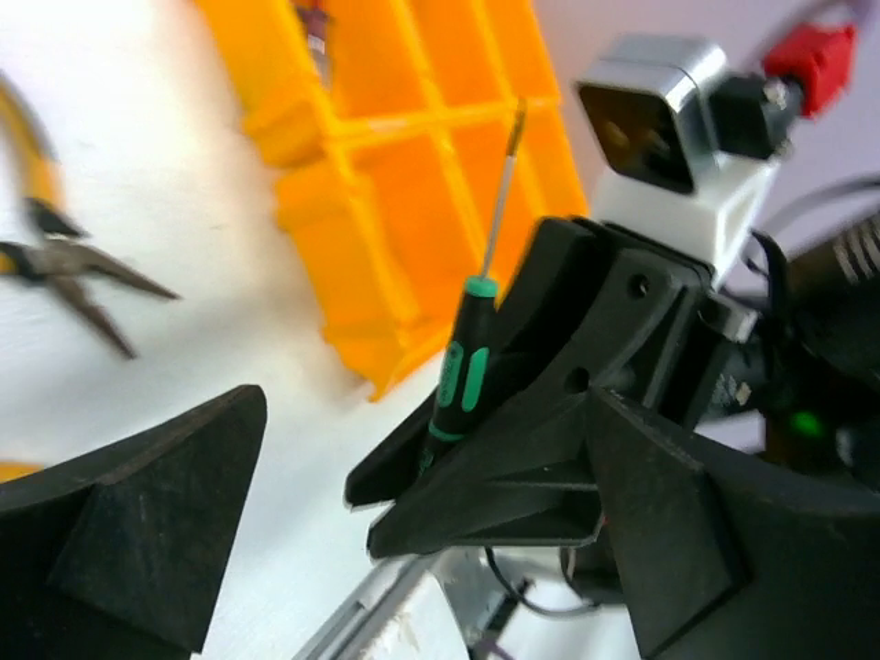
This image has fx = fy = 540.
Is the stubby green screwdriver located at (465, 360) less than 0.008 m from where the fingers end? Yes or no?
no

